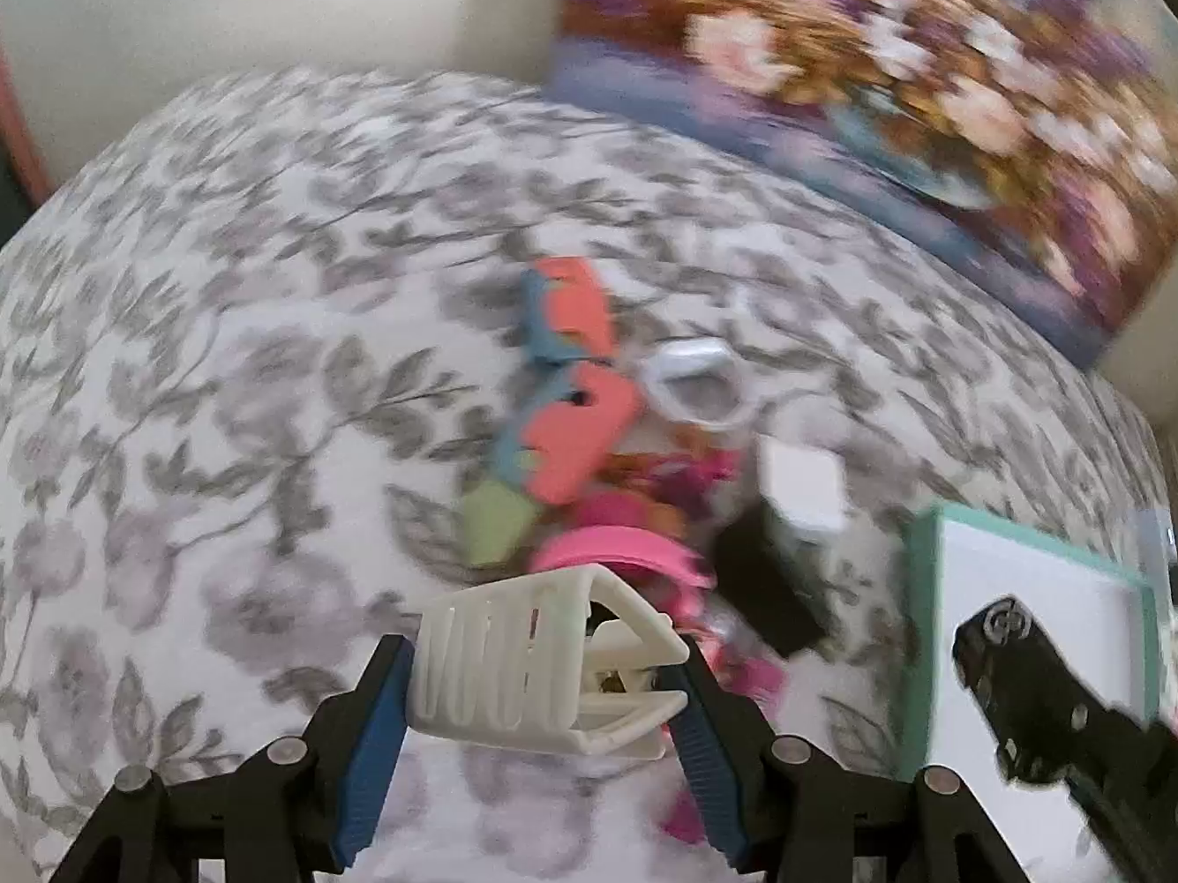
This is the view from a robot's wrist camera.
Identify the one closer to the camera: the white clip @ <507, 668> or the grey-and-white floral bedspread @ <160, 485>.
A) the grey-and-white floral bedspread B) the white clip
B)

